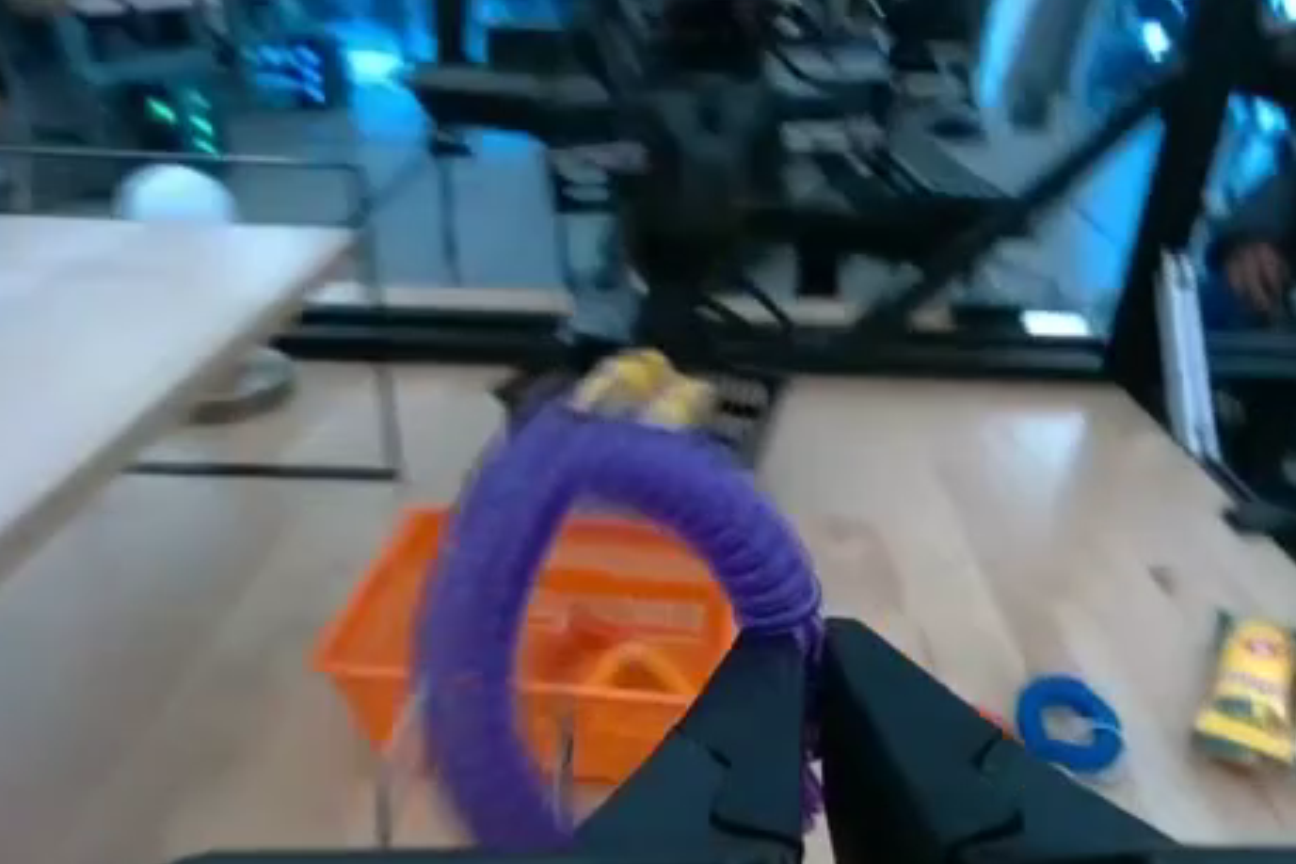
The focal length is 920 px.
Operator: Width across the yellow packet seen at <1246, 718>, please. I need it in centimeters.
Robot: roughly 3.2cm
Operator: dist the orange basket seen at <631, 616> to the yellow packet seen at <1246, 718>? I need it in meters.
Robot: roughly 0.268m
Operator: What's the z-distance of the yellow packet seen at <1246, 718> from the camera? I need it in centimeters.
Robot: roughly 37.7cm
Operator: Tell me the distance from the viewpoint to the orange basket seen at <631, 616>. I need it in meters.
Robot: roughly 0.431m
